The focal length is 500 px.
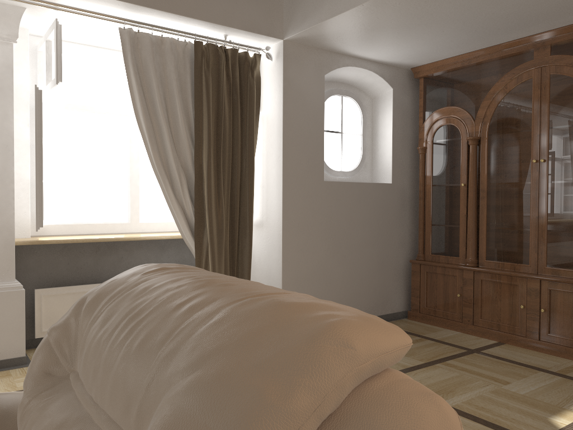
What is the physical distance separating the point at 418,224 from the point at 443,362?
4.89ft

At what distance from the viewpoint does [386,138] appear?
4.55 m

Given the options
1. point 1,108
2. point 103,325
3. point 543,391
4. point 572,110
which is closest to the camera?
point 103,325

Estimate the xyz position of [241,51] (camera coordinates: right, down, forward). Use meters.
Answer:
(-0.37, -1.34, 4.05)

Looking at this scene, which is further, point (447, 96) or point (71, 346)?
point (447, 96)

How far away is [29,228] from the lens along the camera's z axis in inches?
142

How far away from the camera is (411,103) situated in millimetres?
4625

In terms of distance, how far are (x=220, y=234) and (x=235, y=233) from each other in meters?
0.19

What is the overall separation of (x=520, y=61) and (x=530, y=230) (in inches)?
50.2

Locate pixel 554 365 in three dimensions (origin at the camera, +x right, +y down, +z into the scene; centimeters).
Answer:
(178, 100, 329)

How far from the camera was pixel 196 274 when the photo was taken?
1.22 metres

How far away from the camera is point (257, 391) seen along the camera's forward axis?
67 cm

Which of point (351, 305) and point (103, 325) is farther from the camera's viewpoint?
point (351, 305)

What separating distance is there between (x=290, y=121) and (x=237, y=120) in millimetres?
424

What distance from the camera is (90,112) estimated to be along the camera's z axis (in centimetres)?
394

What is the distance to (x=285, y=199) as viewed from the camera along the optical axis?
3.81 metres

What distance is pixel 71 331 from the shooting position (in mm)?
1216

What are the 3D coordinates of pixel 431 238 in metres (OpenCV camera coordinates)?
(1.29, 0.21, 4.42)

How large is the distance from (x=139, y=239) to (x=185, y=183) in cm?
67

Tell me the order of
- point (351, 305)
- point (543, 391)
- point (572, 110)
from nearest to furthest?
point (543, 391) < point (572, 110) < point (351, 305)

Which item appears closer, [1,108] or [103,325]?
[103,325]

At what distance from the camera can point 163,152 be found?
347cm

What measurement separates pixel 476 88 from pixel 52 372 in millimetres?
3829
